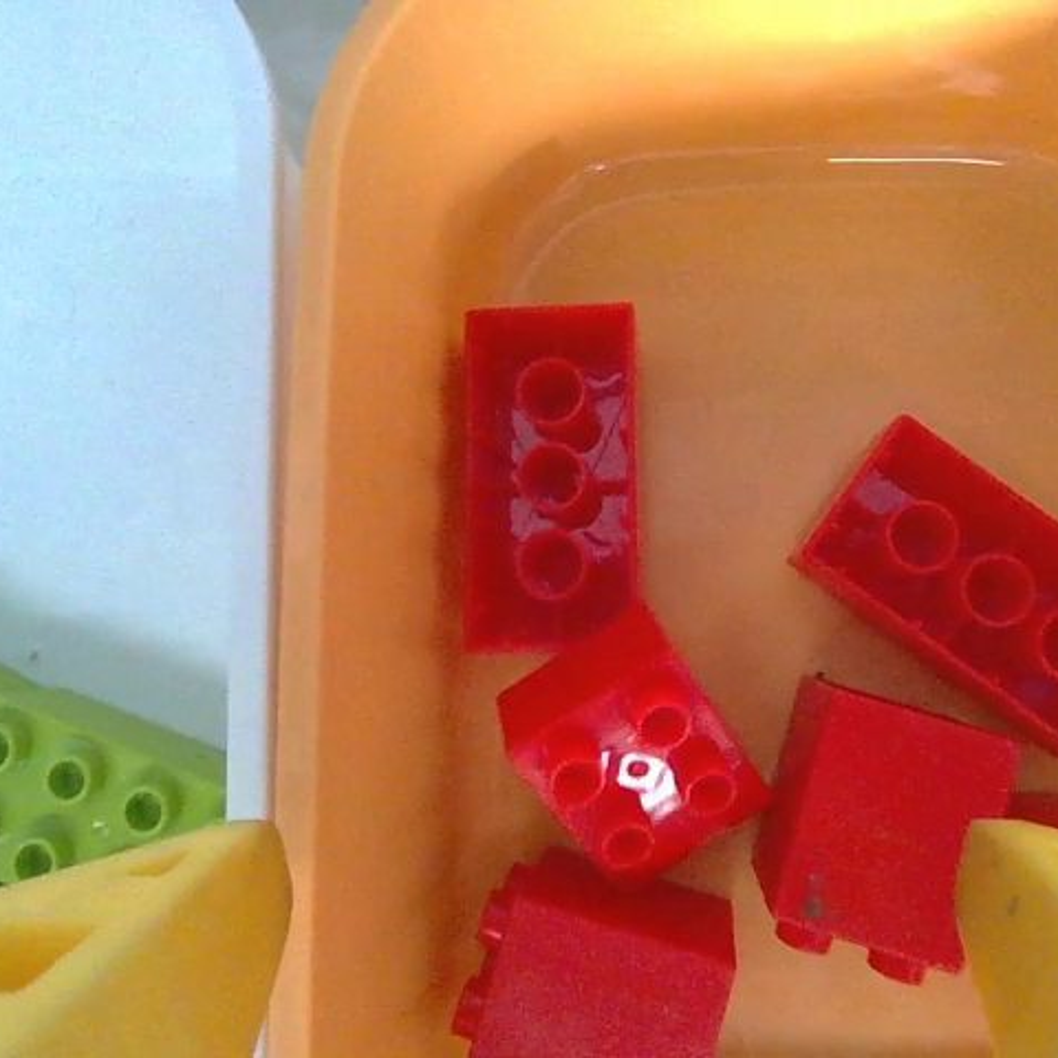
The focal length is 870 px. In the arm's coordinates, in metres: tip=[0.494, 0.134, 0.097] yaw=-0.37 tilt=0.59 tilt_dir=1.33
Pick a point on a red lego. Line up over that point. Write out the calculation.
Red lego: pixel (931, 549)
Spot straight below the gripper: (649, 795)
Gap right in the image ≈ 0.050 m
Gap up in the image ≈ 0.041 m
Image right, in the arm's axes = (cos(yaw), sin(yaw)) = (cos(-0.37), sin(-0.37)) = (0.932, -0.362)
Image up, in the arm's axes = (-sin(yaw), cos(yaw)) = (0.362, 0.932)
Move = gap right × image right + gap up × image up = 0.050 × (0.932, -0.362) + 0.041 × (0.362, 0.932) = (0.061, 0.020) m
Target = tip + move = (0.494, 0.134) + (0.061, 0.020) = (0.555, 0.154) m
Distance to move = √(0.061² + 0.020²) = 0.064 m
Lined up before the move (within 0.02 m)? 0.064 ≥ 0.02, so no
